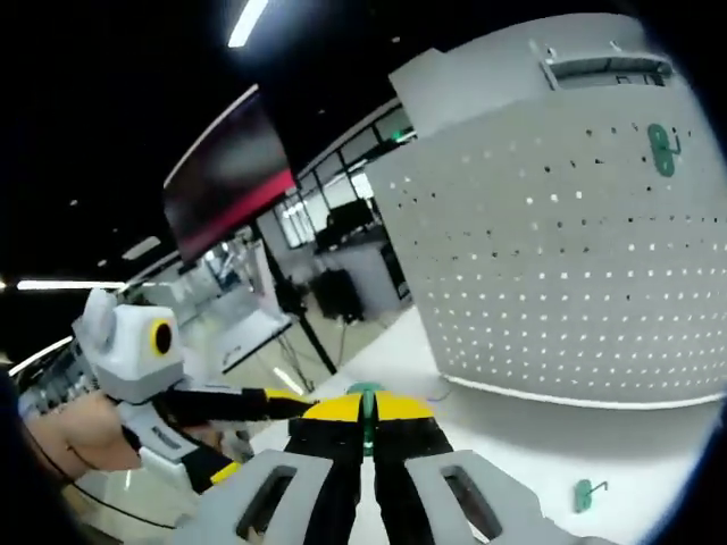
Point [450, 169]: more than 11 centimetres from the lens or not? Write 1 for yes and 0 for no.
1
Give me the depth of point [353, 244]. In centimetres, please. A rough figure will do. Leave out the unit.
267
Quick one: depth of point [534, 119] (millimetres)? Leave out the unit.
132
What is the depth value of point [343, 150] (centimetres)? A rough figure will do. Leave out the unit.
421
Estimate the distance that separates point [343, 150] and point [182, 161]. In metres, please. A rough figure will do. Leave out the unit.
4.25
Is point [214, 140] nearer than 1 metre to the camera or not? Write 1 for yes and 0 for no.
1
